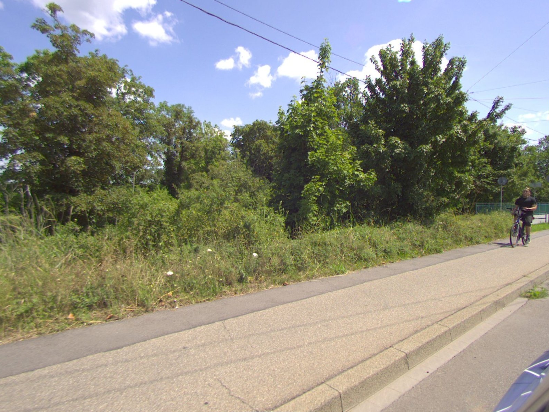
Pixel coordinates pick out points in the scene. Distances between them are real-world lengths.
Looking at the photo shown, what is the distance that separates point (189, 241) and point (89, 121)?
35.4 feet

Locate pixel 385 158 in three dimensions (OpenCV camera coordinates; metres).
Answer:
(3.12, -1.30, 9.76)

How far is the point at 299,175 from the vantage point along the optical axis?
7928 mm

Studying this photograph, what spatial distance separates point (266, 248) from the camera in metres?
5.77

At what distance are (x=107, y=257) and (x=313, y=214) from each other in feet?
13.9

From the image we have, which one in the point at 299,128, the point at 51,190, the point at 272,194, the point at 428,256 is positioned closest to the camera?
the point at 299,128

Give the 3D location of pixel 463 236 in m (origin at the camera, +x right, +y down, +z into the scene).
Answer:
(5.60, 0.85, 10.34)

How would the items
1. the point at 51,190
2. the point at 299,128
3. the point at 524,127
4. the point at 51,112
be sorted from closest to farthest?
the point at 299,128 → the point at 51,112 → the point at 51,190 → the point at 524,127

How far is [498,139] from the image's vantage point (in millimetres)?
29283

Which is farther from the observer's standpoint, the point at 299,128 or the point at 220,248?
the point at 299,128

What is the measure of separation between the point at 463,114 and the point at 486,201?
91.0 feet

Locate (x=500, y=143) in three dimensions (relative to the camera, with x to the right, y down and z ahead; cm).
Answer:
(1861, -495, 2890)

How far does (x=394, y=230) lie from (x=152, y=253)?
19.2ft

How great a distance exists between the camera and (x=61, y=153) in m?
12.8

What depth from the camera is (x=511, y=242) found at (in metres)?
11.6

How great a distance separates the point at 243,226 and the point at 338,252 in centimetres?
202

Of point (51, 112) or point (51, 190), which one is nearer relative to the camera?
point (51, 112)

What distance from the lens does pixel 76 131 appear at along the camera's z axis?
13.4 m

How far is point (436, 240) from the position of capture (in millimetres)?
9533

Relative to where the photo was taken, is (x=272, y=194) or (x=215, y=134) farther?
(x=215, y=134)

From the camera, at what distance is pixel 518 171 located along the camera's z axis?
32460 millimetres

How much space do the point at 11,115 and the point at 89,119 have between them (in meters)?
3.25

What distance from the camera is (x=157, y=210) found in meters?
5.70
